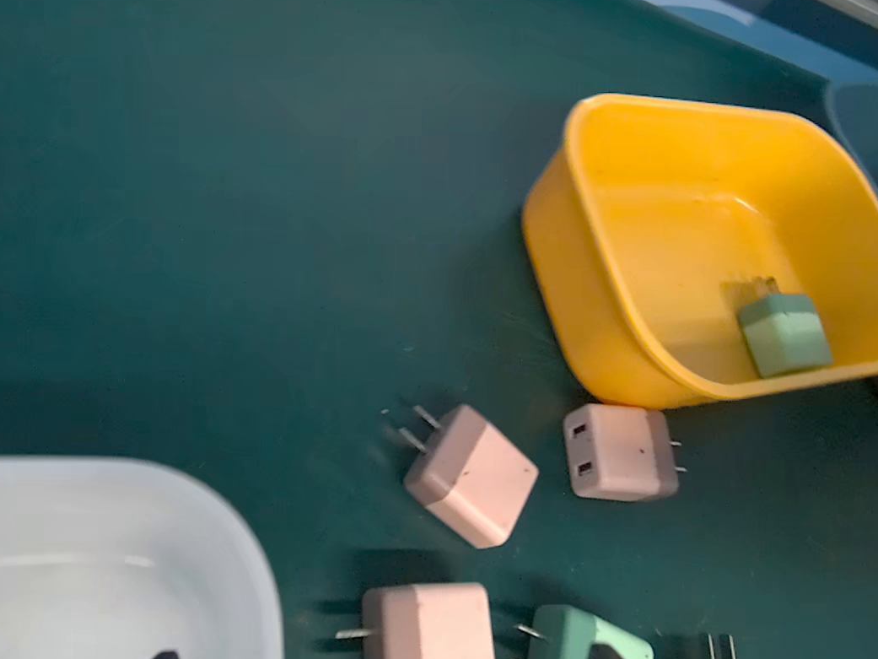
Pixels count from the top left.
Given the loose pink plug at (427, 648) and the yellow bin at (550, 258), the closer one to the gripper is the loose pink plug.
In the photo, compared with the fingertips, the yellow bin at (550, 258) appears higher.
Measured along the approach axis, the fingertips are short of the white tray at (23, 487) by 0.056 m.
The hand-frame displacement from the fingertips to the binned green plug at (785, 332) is 0.233 m right, 0.066 m down and 0.229 m forward.
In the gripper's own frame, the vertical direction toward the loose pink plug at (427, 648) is down.
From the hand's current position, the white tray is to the left.
